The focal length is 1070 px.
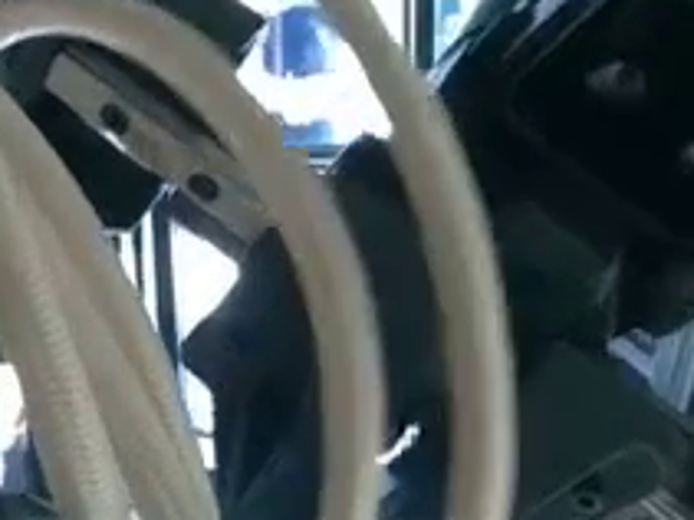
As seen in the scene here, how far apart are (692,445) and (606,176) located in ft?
0.16

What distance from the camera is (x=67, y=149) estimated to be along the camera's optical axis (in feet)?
0.68

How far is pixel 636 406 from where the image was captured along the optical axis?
17.9cm

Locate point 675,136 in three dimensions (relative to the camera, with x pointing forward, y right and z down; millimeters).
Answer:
(182, 50, -19)

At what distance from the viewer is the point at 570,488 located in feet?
0.59

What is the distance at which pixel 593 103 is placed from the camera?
0.19m

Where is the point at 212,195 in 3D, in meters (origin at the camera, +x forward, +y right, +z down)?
(0.193, -0.025, -0.011)

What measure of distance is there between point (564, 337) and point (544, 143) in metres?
0.03

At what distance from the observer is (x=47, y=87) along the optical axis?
18.8 cm

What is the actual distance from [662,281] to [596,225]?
0.052ft

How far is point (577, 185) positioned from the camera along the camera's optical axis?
0.651ft

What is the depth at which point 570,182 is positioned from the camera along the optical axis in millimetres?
198

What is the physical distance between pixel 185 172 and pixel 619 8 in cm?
7.4

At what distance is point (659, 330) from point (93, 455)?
0.413ft

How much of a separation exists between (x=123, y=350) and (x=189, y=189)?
0.08 meters

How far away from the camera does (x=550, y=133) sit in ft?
0.64

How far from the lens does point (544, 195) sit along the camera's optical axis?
198 millimetres

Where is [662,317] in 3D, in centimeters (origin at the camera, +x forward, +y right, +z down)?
(20.3, 5.5, 1.1)
